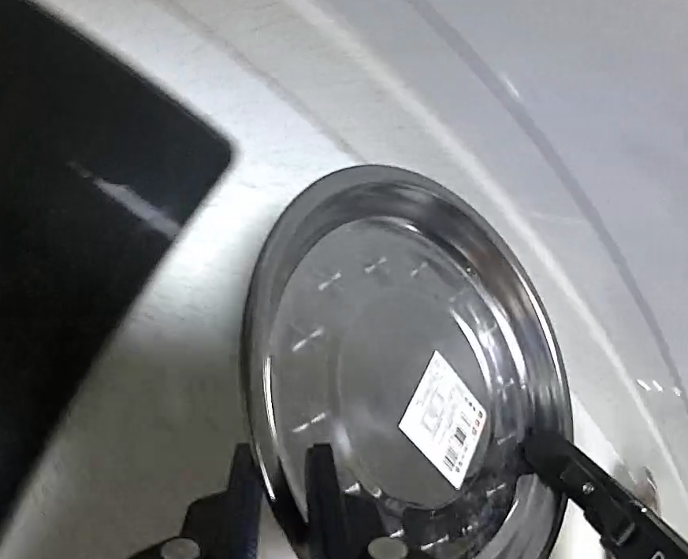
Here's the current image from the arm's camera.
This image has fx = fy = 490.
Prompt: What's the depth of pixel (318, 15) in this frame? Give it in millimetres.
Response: 209 mm.

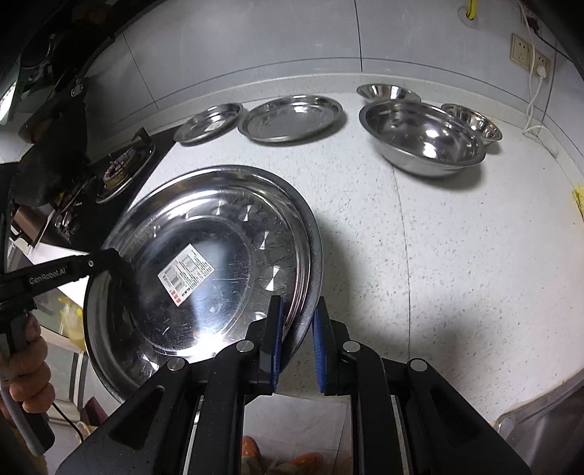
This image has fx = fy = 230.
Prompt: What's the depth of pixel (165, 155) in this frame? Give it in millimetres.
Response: 415 mm.

